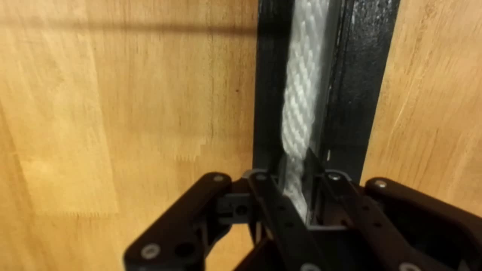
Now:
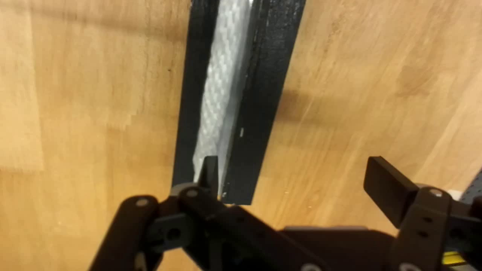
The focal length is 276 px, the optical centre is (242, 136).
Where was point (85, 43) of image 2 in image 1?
[148, 76]
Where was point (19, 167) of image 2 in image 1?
[95, 211]
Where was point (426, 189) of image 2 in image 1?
on the gripper
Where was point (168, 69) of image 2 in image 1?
[236, 90]
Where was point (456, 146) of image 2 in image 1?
out of view
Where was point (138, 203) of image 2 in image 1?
on the gripper
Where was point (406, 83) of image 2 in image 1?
out of view
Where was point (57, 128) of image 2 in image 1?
[128, 167]
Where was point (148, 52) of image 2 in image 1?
[213, 75]
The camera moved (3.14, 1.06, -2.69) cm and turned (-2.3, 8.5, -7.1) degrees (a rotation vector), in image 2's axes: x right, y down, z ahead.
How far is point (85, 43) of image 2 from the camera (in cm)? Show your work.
Same point in image 1: (148, 76)
Lens distortion: small
With the camera's turn undone = (148, 76) rotated by (2.3, -8.5, 7.1) degrees = (108, 45)
Shift in x = 108 - 85 = 23 px
Pixels from centre = 108 - 242 = -134 px
Depth = (focal length * move right - pixels from centre * move ahead) / shift = (276 * 3.14 - (-134) * (-2.69)) / 23 = (866.64 - 360.46) / 23 = 506.18 / 23 = 22.0 cm
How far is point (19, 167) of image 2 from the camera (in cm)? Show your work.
Same point in image 1: (95, 211)
Lens distortion: small
With the camera's turn undone = (95, 211) rotated by (2.3, -8.5, 7.1) degrees = (31, 183)
Shift in y = 183 - 167 = 16 px
Pixels from centre = 183 - 136 = 47 px
Depth = (focal length * move down - pixels from centre * move ahead) / shift = (276 * 1.06 - 47 * (-2.69)) / 16 = (292.56 - (-126.43)) / 16 = 418.99 / 16 = 26.2 cm
